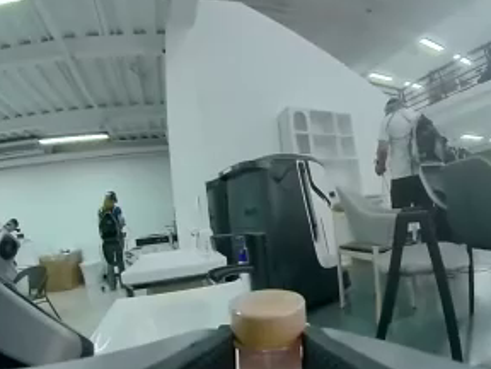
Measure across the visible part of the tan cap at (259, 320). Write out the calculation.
True size ≈ 3.1 cm
Edge pixels: (231, 320), (306, 320)
Size in pixels = 306 - 231 = 75 px
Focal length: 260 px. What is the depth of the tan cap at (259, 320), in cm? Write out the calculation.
Depth = focal length × true size / size in pixels = 260 × 3.1 / 75 = 10.7 cm
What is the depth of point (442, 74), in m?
5.490
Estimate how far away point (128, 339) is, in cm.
46.2
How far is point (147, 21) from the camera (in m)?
2.056
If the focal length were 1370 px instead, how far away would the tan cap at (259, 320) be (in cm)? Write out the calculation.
Depth = focal length × true size / size in pixels = 1370 × 3.1 / 75 = 56.6 cm
